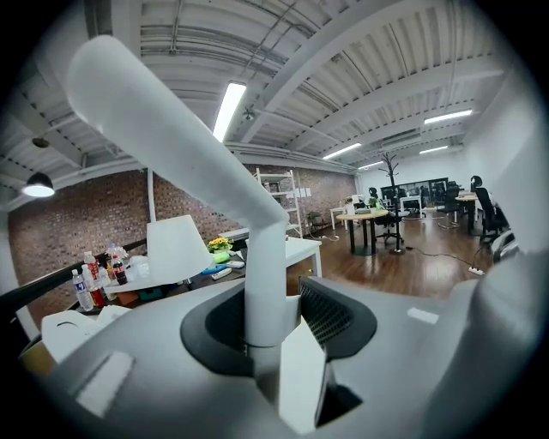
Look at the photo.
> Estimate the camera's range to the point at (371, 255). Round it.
7 ft.
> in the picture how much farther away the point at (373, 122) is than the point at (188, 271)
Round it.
7 ft.
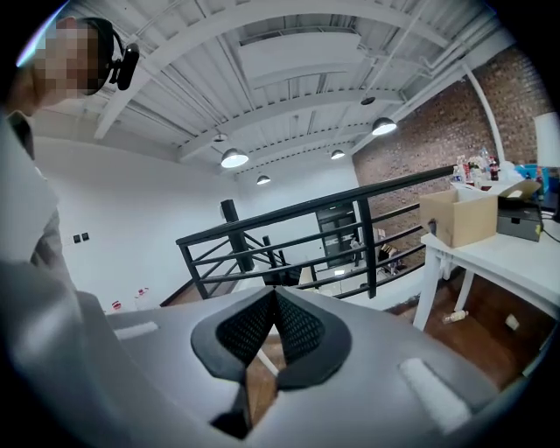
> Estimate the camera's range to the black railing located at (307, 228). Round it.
19 ft.
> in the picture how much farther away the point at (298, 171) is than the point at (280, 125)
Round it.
8 ft.
